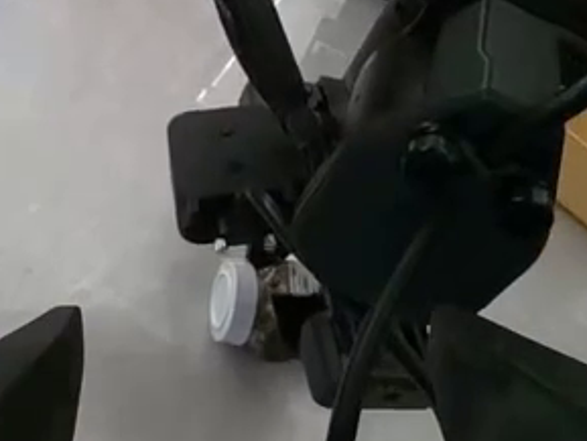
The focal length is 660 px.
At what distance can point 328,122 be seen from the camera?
24.7 cm

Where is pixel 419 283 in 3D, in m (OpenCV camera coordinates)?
(0.033, 0.017, 0.184)

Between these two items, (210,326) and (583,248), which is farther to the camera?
(583,248)

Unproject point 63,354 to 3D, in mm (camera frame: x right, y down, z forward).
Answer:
(-32, 19, 88)

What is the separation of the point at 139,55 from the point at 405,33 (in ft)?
1.069

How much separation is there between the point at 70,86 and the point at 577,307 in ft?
1.282

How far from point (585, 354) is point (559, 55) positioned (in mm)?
349

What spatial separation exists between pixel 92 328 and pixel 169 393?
0.054 meters

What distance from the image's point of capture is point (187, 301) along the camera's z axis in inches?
14.67

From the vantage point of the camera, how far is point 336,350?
0.244 meters

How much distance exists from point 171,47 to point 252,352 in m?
0.255

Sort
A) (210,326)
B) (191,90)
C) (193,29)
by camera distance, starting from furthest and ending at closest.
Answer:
(193,29), (191,90), (210,326)

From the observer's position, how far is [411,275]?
7.09 inches

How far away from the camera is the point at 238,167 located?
251mm

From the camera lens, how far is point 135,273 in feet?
1.213

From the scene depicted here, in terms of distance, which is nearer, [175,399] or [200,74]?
[175,399]

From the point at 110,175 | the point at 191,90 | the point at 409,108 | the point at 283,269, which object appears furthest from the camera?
the point at 191,90

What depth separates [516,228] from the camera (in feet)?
0.554

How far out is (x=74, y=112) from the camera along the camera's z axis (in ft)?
1.388

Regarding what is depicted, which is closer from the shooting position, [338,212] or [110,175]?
[338,212]

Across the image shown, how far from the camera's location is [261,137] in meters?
0.263

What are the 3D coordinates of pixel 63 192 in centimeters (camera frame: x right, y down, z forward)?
(-13.9, -1.7, 38.4)

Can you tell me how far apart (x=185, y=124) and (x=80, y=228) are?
143 millimetres
